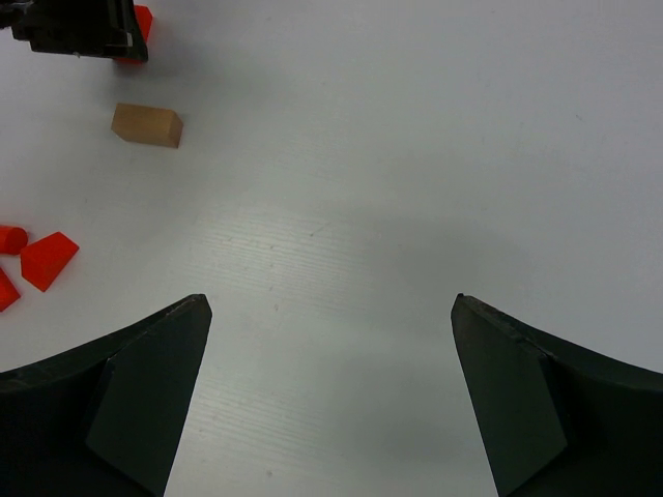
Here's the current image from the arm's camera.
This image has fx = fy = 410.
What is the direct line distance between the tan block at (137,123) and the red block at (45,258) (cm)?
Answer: 13.3
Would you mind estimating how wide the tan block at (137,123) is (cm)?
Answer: 3.2
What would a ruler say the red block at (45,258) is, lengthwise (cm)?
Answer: 4.5
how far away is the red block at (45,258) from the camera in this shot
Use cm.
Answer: 32.8
